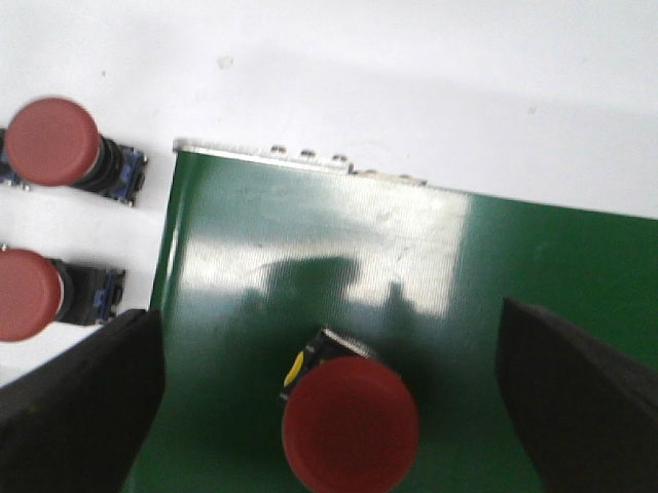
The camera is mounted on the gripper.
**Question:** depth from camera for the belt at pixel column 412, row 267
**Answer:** The belt at pixel column 412, row 267 appears at a camera distance of 8.6 in.

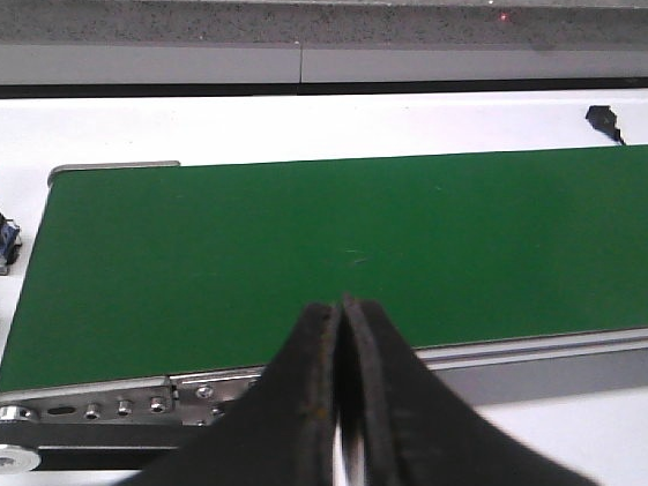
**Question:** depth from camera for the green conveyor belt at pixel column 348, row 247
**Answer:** The green conveyor belt at pixel column 348, row 247 appears at a camera distance of 13.2 in.

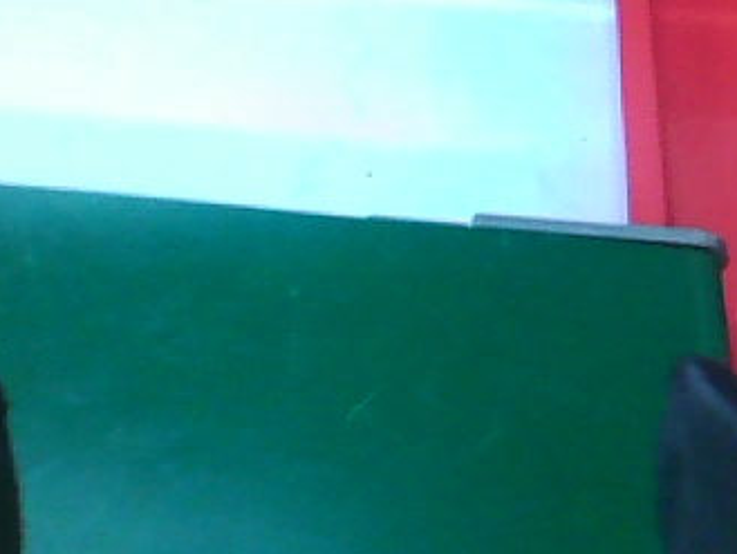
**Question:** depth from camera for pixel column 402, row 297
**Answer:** Pixel column 402, row 297 appears at a camera distance of 12.7 in.

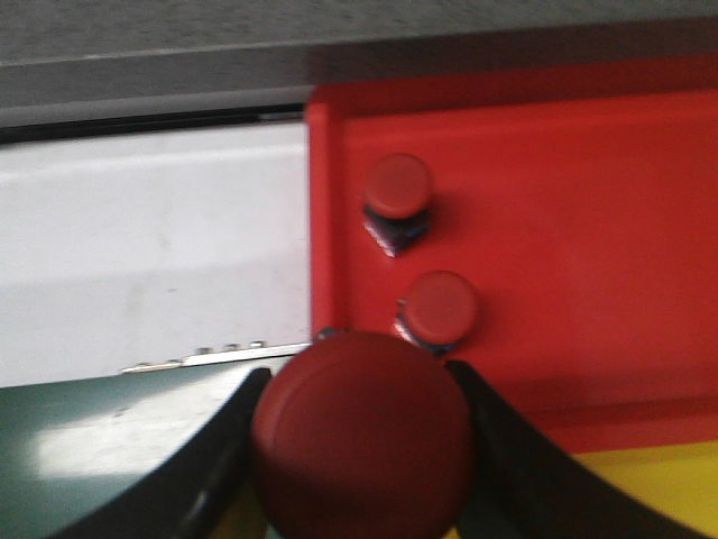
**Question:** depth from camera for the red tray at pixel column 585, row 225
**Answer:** The red tray at pixel column 585, row 225 appears at a camera distance of 14.2 in.

